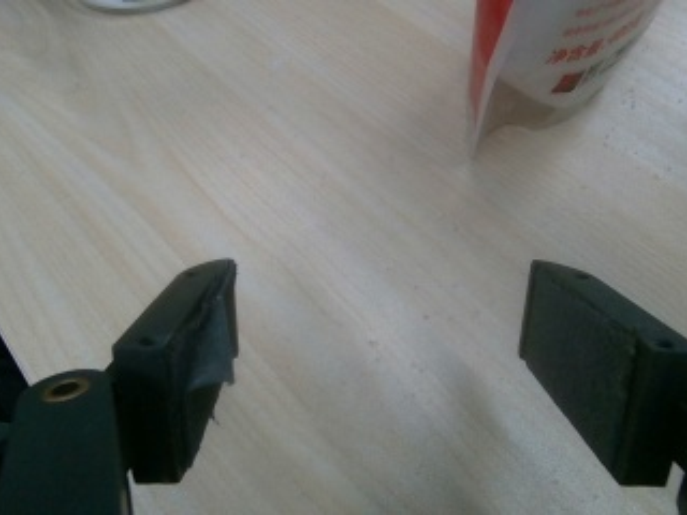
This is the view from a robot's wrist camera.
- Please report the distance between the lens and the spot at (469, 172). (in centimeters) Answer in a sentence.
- From the lens, the spot at (469, 172) is about 16.1 cm away.
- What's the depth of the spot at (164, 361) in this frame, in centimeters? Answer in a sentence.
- The camera sees the spot at (164, 361) at a depth of 6.2 cm.
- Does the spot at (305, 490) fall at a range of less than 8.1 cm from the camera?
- no
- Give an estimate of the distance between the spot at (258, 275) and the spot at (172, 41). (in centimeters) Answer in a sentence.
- Measured in 3D, the distance from the spot at (258, 275) to the spot at (172, 41) is 12.1 cm.
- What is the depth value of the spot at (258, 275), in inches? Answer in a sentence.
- The spot at (258, 275) is at a depth of 5.5 in.
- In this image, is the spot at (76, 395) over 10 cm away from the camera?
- no
